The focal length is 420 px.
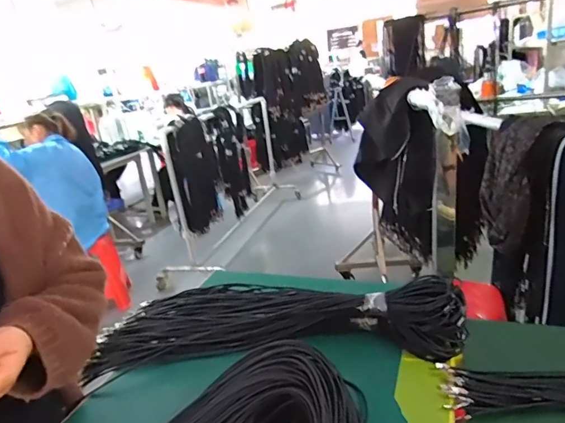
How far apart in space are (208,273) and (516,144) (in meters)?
1.834

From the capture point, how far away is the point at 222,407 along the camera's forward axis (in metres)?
0.572

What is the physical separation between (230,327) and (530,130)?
979mm

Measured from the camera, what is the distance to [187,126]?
7.732 feet

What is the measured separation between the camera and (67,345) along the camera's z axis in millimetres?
568

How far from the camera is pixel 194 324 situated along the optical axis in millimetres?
835

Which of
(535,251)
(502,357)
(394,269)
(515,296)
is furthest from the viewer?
(394,269)

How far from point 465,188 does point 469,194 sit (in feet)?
0.098

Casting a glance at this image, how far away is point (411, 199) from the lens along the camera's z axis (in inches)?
48.24

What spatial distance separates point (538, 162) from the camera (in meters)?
1.125

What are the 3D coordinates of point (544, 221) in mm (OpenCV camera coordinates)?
(716, 27, 1141)

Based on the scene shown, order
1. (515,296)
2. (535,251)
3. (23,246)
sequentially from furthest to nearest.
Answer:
(515,296), (535,251), (23,246)

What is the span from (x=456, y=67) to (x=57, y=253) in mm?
2559

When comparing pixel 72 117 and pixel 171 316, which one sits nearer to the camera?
pixel 171 316

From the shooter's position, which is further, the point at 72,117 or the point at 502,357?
the point at 72,117

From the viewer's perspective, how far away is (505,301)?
146.2cm

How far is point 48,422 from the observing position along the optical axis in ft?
2.197

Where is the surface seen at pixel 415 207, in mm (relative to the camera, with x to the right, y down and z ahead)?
(392, -14, 1229)

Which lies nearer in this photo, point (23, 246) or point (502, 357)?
point (23, 246)

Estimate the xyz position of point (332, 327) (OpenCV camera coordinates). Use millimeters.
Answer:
(97, 226, 814)

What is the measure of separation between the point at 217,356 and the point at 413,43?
2304 mm

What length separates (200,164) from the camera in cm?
245.9

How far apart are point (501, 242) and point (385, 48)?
5.299 ft
